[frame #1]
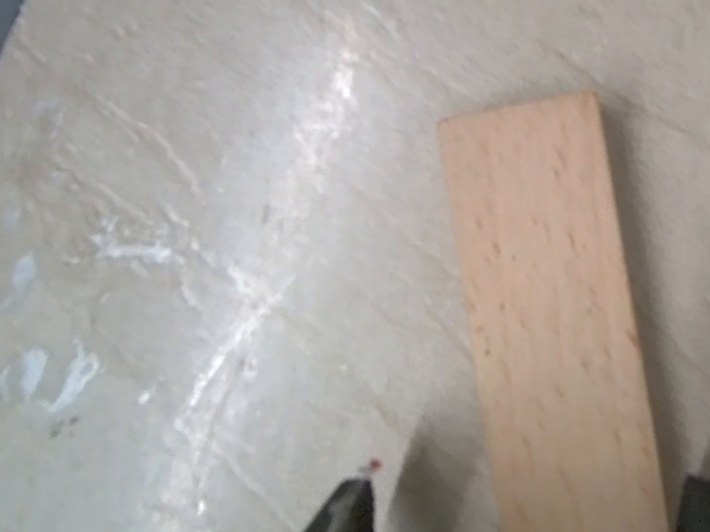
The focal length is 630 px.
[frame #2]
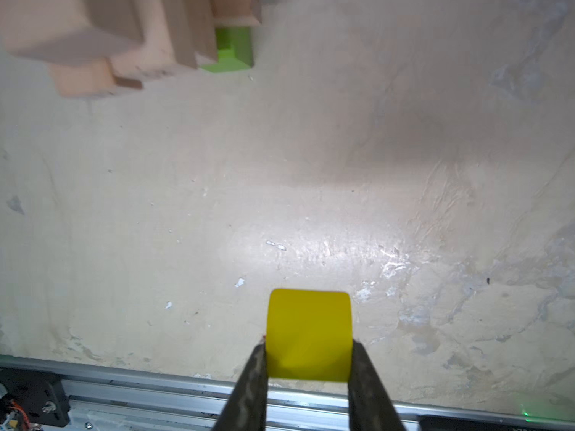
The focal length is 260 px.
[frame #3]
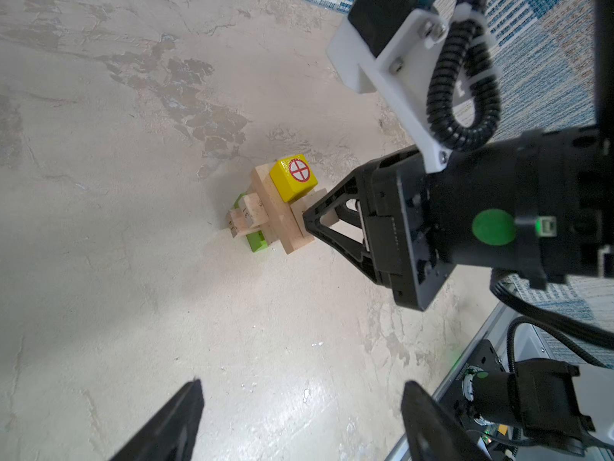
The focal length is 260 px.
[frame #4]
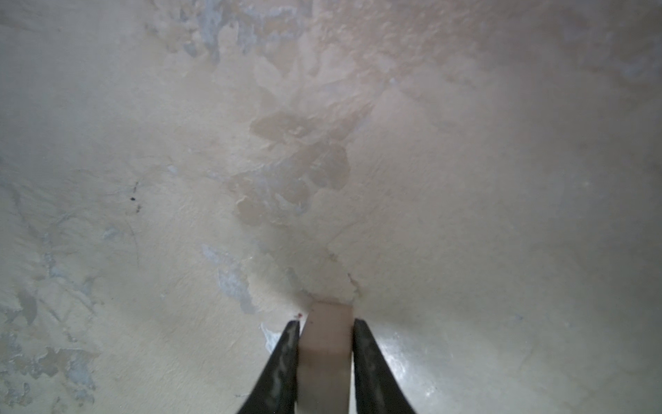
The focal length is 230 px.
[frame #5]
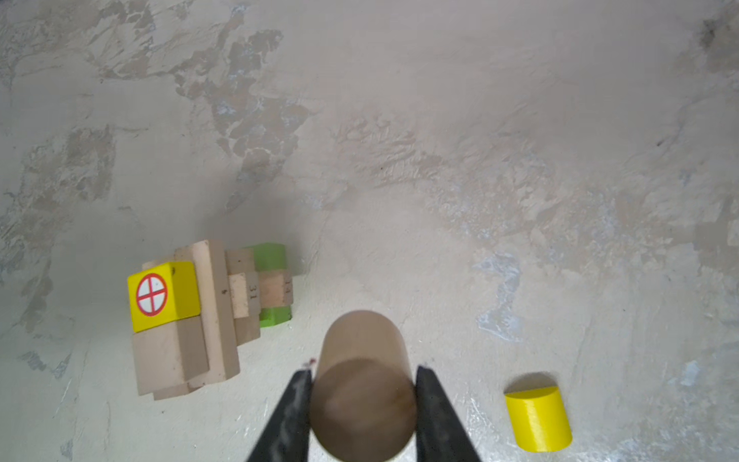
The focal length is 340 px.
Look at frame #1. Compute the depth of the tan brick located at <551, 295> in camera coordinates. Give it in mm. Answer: 91 mm
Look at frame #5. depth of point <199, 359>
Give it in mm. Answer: 190 mm
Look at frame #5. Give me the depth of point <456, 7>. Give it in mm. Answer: 281 mm
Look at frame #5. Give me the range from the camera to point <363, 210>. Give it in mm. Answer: 287 mm
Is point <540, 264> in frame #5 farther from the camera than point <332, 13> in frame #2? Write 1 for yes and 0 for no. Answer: 1
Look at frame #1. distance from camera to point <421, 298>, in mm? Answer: 111 mm
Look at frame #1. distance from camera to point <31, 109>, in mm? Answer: 128 mm
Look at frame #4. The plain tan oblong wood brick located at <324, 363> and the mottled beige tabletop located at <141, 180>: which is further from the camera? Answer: the mottled beige tabletop
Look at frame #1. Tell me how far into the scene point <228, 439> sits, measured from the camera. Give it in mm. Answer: 123 mm
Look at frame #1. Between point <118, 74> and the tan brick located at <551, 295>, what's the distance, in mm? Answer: 84 mm
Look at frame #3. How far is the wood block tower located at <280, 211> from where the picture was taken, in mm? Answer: 217 mm
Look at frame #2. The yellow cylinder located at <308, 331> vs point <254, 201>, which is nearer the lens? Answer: the yellow cylinder located at <308, 331>
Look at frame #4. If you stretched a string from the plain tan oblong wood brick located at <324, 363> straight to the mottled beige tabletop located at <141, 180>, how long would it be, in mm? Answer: 119 mm
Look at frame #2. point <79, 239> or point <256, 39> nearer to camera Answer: point <256, 39>
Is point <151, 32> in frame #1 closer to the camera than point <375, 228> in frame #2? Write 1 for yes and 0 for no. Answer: 1
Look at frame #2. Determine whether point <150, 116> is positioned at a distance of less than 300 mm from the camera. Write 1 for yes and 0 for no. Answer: 1
